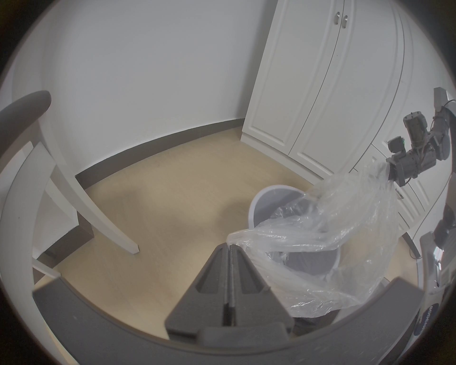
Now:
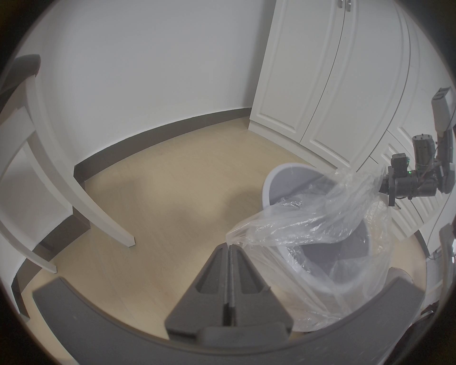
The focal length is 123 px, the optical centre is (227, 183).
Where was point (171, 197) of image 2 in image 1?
[170, 208]
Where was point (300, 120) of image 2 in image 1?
[289, 134]
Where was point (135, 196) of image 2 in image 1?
[136, 206]
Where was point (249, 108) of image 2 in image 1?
[241, 119]
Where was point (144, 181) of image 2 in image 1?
[143, 192]
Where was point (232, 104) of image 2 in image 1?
[225, 116]
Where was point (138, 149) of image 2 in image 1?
[136, 160]
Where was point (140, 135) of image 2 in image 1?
[138, 146]
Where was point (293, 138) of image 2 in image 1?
[282, 150]
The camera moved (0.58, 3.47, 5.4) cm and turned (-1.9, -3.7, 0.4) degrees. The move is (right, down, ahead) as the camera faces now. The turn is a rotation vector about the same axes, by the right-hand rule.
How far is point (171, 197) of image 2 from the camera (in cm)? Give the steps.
Same point in image 1: (170, 208)
Lens distortion: small
Corrected for the turn = (170, 208) rotated by (1.9, 3.7, -0.4) degrees = (180, 204)
Parallax in x = 180 - 171 = 9 px, too small to triangulate
Depth ≈ 41.2 cm
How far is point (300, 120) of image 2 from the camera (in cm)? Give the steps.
Same point in image 1: (289, 134)
Lens distortion: too large to triangulate
Depth ≈ 62.0 cm
